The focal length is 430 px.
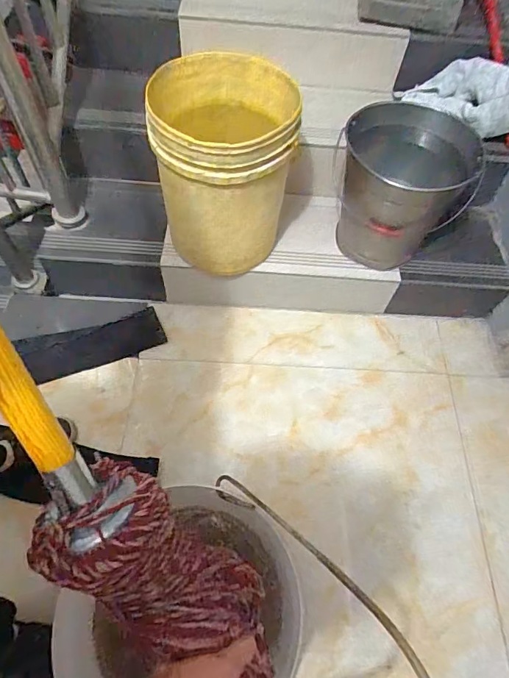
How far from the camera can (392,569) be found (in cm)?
87.4

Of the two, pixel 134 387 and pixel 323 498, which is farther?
pixel 134 387

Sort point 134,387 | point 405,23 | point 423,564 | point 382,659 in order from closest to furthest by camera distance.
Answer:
point 382,659
point 423,564
point 134,387
point 405,23

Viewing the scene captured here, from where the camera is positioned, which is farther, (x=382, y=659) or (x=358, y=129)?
(x=358, y=129)

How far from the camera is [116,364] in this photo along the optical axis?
1061 millimetres

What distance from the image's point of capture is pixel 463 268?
1107mm

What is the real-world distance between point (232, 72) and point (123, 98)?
0.620 m

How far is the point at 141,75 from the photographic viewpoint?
126.2 centimetres

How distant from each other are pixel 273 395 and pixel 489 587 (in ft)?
1.938

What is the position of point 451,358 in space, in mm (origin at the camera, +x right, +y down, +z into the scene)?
(517, 51, 1138)

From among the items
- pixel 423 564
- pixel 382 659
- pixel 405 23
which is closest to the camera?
pixel 382 659

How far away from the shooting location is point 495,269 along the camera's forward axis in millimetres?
1105

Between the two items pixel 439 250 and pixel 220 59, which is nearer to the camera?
pixel 220 59

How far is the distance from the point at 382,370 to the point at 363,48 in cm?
88.5

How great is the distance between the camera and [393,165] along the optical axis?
3.475 ft

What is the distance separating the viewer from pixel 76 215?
1.069 metres

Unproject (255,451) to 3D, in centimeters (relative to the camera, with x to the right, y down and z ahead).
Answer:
(0.3, 25.6, 99.1)

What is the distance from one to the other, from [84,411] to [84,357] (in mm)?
164

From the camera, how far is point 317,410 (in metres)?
1.044

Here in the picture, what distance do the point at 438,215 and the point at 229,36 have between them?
2.375ft

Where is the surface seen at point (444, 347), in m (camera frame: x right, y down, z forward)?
(0.506, 0.023, 1.154)

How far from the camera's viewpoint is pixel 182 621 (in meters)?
0.379

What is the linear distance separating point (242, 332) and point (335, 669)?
73.3 centimetres
